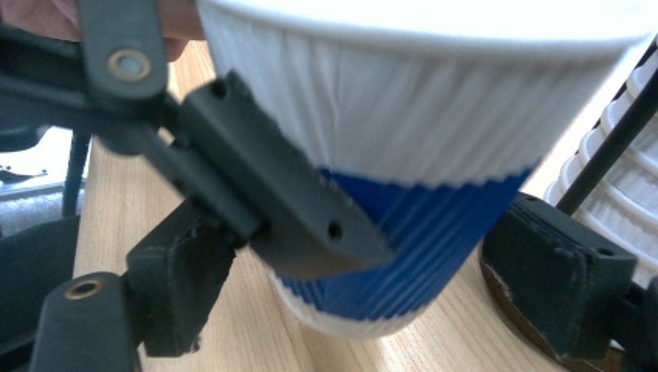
* **pixel (626, 117)/pixel (624, 313) farther from lens:** Pixel (626, 117).
* **pixel (87, 251)/pixel (616, 304) farther from lens:** Pixel (87, 251).
* **pixel (19, 295)/pixel (621, 222) farther from lens:** Pixel (19, 295).
* **real distance pixel (19, 295) to pixel (616, 304):** 0.264 metres.
* **pixel (599, 206) camera range:** 0.123 metres.
